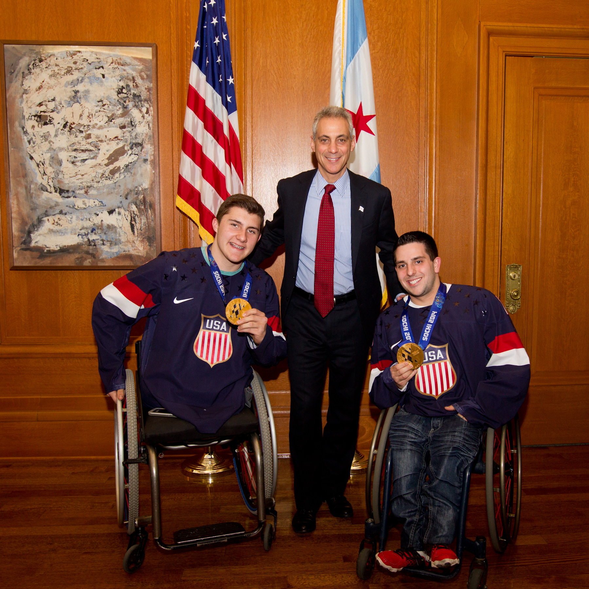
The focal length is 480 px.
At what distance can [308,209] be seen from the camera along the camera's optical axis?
8.03ft

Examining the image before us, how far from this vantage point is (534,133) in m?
3.46

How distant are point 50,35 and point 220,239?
211cm

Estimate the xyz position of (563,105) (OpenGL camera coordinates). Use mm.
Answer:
(1929, 1351, -3465)

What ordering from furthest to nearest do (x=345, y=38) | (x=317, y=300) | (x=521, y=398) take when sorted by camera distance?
(x=345, y=38) → (x=317, y=300) → (x=521, y=398)

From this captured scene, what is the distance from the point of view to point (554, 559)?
2.14 meters

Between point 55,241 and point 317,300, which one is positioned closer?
point 317,300

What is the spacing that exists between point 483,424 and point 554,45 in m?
2.90

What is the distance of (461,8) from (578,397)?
2894 mm

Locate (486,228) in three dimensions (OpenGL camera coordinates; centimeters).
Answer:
(138, 47, -347)

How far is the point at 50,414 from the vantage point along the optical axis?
3299 mm

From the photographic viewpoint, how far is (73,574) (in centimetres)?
205

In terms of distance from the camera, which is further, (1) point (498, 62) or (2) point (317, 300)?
(1) point (498, 62)

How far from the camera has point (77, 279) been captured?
332 cm

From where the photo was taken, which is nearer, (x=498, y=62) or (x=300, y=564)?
(x=300, y=564)

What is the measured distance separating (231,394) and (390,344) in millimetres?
762

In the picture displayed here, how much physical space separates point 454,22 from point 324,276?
221 cm

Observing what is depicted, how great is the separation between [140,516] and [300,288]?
130 cm

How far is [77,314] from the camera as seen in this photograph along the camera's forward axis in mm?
3342

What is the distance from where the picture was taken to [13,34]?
3.18m

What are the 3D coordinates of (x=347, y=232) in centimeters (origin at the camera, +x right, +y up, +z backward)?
(26, 31, -240)

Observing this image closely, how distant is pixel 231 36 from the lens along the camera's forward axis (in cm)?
322

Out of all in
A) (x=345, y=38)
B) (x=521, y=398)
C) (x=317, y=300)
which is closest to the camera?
(x=521, y=398)
